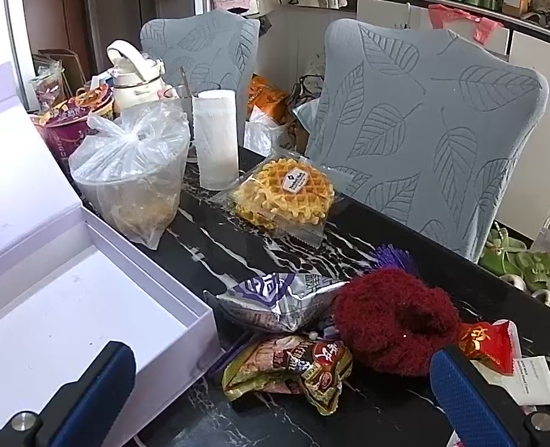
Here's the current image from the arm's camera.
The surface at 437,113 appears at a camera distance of 57.1 cm.
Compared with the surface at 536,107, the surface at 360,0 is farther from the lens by 108.9 cm.
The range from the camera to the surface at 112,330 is 29.4 cm.
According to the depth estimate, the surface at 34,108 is 82.4 cm from the camera.
